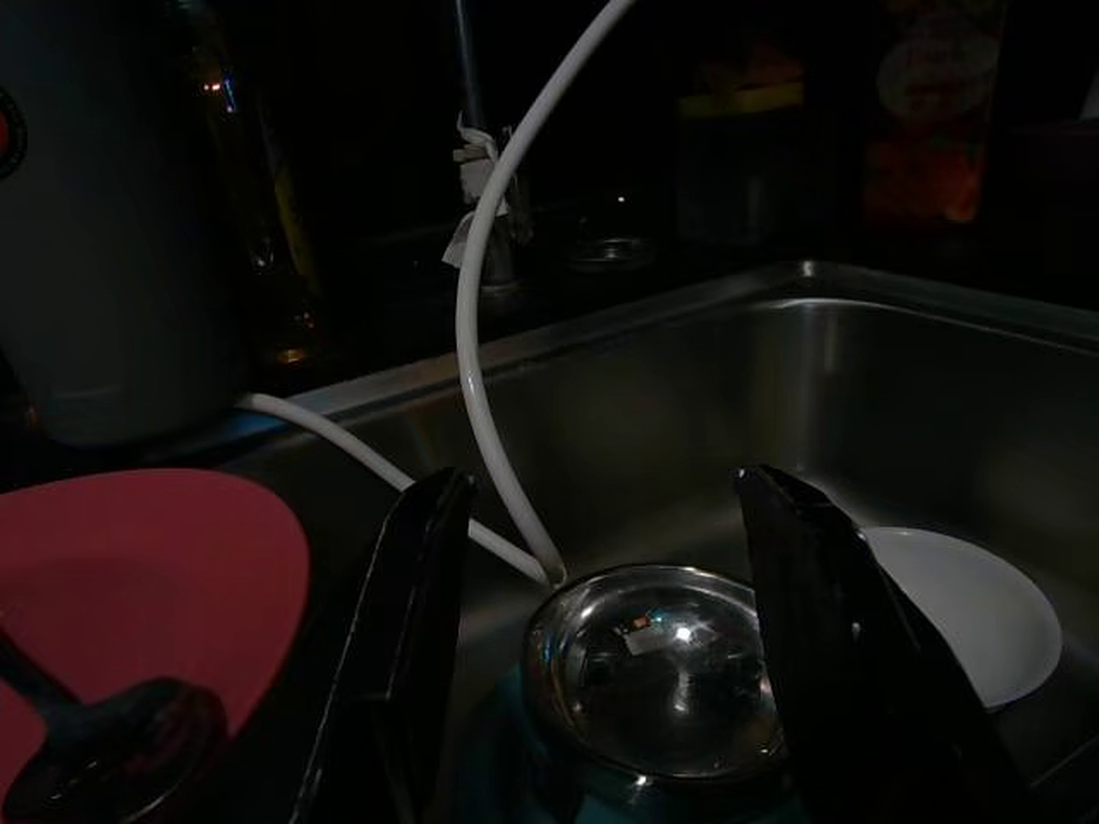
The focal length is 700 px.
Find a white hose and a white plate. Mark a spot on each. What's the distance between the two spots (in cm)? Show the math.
White hose: pixel (509, 488), depth ≈ 32.5 cm
White plate: pixel (998, 622), depth ≈ 42.0 cm
Offset across the image ≈ 30.4 cm
Depth offset = 42.0 − 32.5 = 9.5 cm
Distance = √(offset across the image² + depth offset²) = √(30.4² + 9.5²) = 31.8 cm
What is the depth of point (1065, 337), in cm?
41.1
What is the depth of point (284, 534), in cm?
22.1
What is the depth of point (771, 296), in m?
0.54
